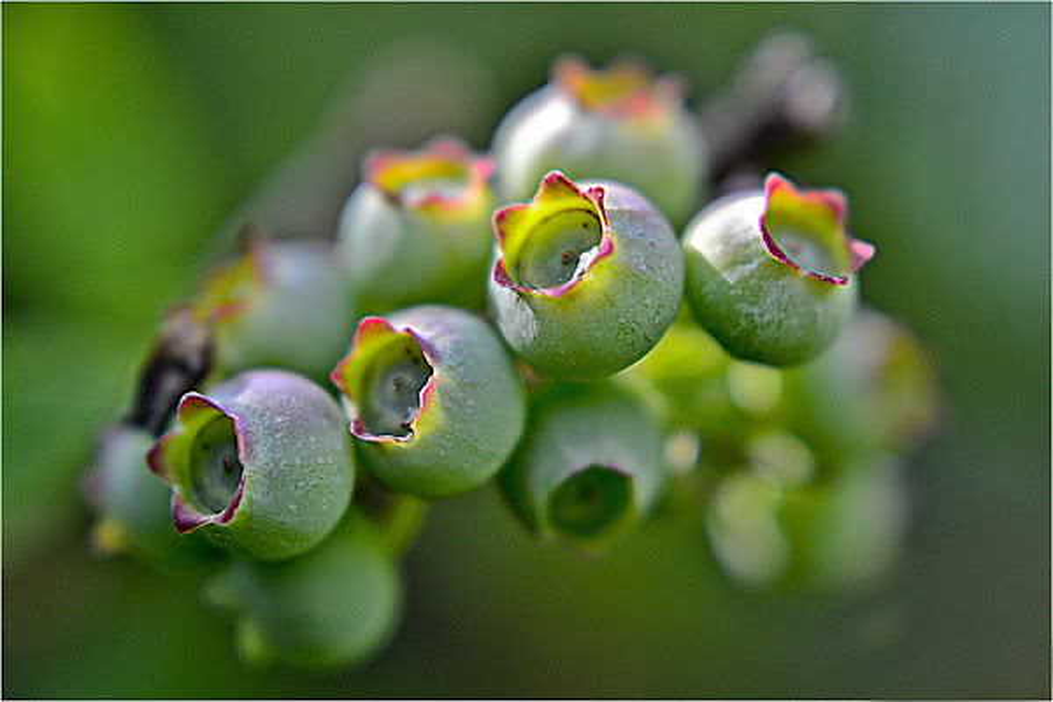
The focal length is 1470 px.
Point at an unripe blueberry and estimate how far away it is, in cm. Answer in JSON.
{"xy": [606, 136], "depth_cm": 7.5}
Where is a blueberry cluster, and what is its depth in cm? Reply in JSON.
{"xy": [522, 372], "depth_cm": 6.7}
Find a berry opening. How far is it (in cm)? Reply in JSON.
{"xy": [393, 388], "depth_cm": 6.4}
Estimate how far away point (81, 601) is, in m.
0.086
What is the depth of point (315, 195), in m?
0.094
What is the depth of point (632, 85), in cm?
7.7
